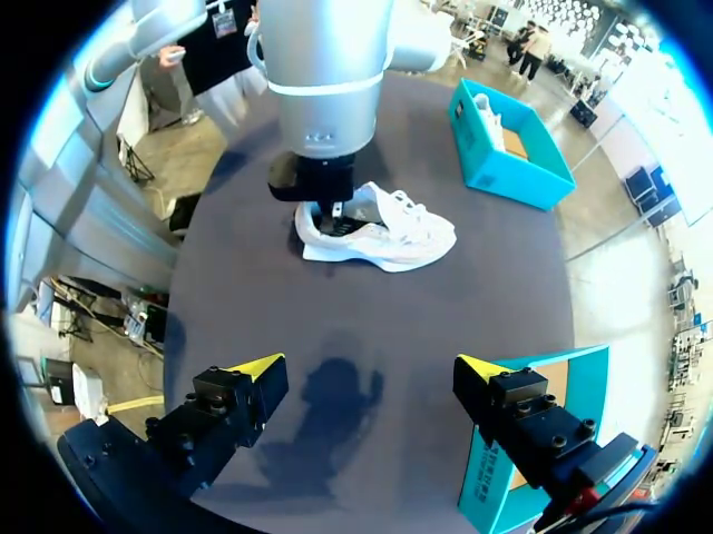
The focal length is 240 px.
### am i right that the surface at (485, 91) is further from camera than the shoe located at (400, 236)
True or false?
true

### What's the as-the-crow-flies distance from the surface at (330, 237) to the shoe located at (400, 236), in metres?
0.108 metres

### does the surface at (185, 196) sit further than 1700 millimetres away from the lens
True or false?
false

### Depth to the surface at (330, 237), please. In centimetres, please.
35.0 centimetres

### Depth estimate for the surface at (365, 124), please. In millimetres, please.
178 millimetres

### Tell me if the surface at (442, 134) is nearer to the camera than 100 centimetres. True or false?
true

